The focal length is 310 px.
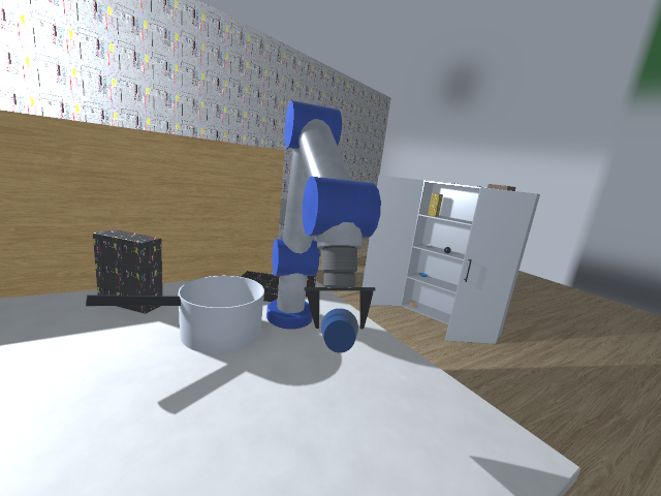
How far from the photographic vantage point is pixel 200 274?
138.2 centimetres

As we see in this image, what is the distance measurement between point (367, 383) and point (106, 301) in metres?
0.555

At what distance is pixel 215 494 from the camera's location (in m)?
0.411

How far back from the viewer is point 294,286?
83.9 centimetres

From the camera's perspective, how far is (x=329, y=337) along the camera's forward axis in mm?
475

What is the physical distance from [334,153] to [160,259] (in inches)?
22.89

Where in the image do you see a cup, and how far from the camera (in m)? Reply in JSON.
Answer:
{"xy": [339, 330], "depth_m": 0.475}

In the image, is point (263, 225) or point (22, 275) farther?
point (263, 225)

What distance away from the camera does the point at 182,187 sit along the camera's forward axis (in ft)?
4.091

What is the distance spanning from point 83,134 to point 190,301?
29.18 inches

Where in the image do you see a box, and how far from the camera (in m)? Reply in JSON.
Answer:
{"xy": [128, 266], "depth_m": 0.812}

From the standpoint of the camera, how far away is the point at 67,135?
1021 mm

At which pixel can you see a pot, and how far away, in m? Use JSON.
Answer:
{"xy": [208, 321], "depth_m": 0.678}

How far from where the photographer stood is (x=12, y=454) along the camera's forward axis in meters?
0.432

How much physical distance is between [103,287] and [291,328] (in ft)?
1.742

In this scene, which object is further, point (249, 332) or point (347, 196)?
point (249, 332)

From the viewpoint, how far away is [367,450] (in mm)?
504

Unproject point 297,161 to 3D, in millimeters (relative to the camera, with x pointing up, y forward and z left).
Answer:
(201, 722, 76)

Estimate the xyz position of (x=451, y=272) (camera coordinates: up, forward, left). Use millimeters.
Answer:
(-218, 2774, -1089)

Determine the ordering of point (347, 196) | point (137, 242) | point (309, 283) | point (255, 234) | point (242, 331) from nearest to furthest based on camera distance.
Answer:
1. point (347, 196)
2. point (242, 331)
3. point (137, 242)
4. point (309, 283)
5. point (255, 234)
